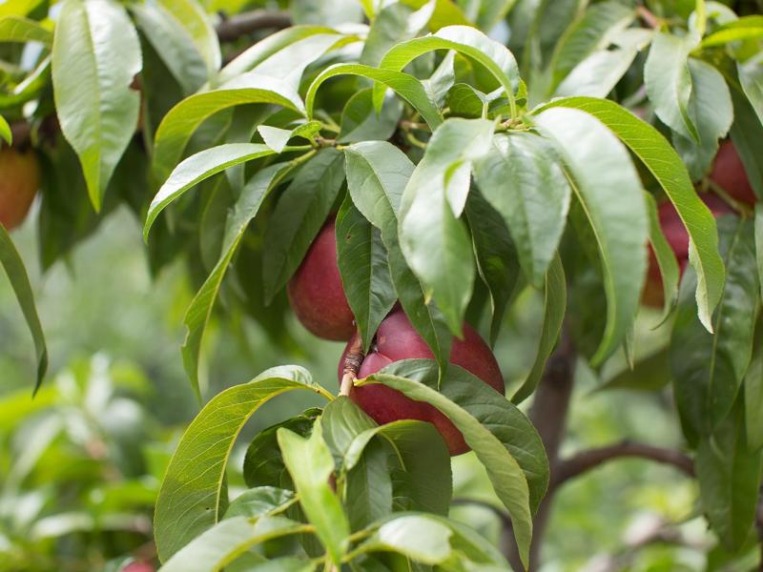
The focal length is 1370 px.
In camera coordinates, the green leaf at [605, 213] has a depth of 529 mm.
